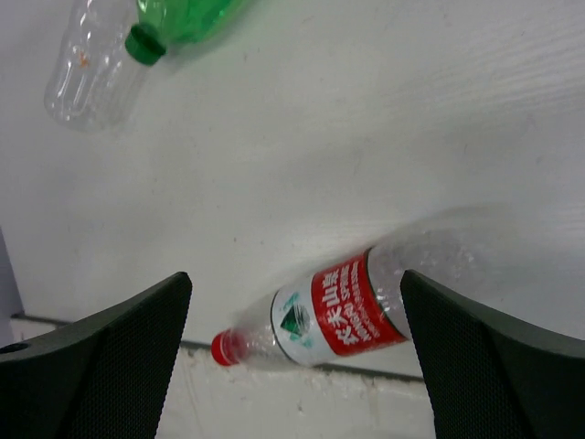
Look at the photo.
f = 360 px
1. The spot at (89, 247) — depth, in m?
0.495
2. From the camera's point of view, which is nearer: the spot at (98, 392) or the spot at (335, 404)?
spot at (98, 392)
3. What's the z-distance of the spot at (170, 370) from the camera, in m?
0.124
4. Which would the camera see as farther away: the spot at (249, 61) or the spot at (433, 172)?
spot at (249, 61)
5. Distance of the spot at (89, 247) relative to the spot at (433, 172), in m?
0.466
